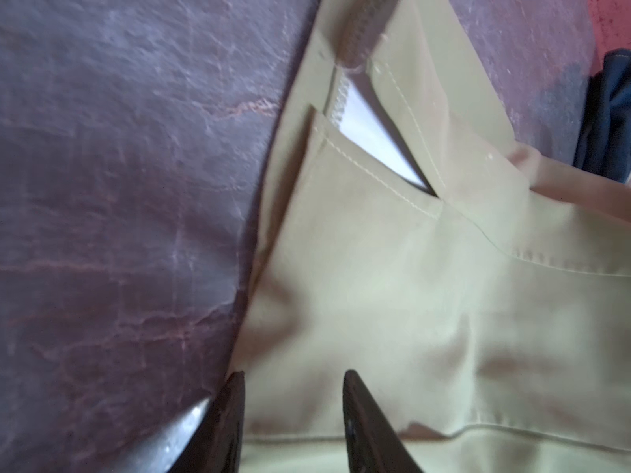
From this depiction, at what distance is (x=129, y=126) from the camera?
73 mm

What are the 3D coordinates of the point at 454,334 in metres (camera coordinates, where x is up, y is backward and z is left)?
(-0.049, -0.151, -0.074)

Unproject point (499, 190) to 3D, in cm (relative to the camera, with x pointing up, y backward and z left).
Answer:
(2.7, -17.6, -11.3)

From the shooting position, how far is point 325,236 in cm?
11.3

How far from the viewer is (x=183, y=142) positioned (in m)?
0.08

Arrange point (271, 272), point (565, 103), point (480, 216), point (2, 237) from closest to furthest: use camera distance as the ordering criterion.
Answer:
point (2, 237) < point (271, 272) < point (480, 216) < point (565, 103)

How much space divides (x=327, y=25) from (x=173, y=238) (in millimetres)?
100

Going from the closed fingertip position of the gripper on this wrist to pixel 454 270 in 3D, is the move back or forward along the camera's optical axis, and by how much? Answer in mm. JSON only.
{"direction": "forward", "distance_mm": 56}

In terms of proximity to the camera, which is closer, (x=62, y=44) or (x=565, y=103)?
(x=62, y=44)

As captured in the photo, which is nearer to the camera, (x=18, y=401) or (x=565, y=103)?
(x=18, y=401)

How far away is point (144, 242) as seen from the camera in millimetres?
78

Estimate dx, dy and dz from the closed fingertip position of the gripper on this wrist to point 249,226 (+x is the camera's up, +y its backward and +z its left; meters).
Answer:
(0.054, -0.006, 0.017)

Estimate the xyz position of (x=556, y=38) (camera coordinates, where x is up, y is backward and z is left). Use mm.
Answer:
(206, -319, -266)

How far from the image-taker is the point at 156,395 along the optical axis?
0.08 metres

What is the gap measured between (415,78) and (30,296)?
0.487 feet

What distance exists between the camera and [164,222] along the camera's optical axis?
8.2cm

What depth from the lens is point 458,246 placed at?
150mm

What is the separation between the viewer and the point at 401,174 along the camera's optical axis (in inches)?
5.01

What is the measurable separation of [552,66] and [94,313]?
455 millimetres

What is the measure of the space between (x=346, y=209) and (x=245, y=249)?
1.77 inches

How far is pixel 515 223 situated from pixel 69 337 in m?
0.23

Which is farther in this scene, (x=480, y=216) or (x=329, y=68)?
(x=480, y=216)

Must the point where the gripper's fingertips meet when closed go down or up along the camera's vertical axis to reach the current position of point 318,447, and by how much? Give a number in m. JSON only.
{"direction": "down", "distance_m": 0.032}

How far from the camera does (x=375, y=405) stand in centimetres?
7.8

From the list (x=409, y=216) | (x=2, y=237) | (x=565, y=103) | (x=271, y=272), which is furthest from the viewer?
(x=565, y=103)

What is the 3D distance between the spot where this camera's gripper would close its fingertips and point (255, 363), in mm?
17

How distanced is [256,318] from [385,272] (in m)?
0.06
